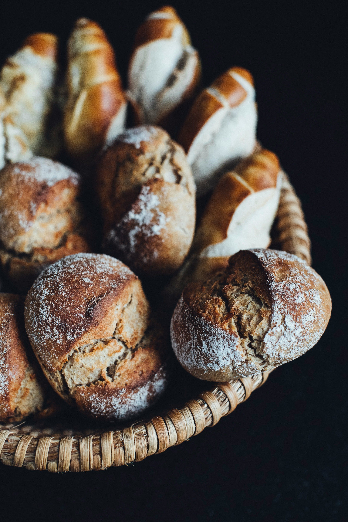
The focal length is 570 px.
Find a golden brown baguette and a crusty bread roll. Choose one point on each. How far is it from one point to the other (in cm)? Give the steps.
Golden brown baguette: at (233, 219), depth ≈ 36.3 cm
Crusty bread roll: at (96, 336), depth ≈ 30.1 cm
Difference in the image plane ≈ 10.4 cm
Depth difference = 36.3 - 30.1 = 6.2 cm
Distance = √(difference in the image plane² + depth difference²) = √(10.4² + 6.2²) = 12.1 cm
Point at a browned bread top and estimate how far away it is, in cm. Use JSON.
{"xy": [251, 316], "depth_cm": 28.9}
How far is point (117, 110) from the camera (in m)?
0.41
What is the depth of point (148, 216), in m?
0.34
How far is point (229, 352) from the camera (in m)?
0.29
